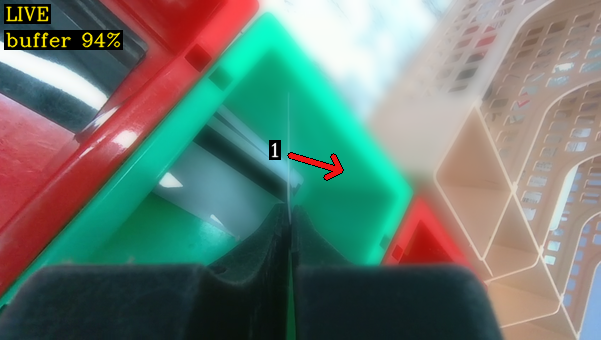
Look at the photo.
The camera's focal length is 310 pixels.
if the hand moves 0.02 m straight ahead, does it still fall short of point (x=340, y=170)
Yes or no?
yes
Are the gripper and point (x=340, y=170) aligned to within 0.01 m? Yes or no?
no
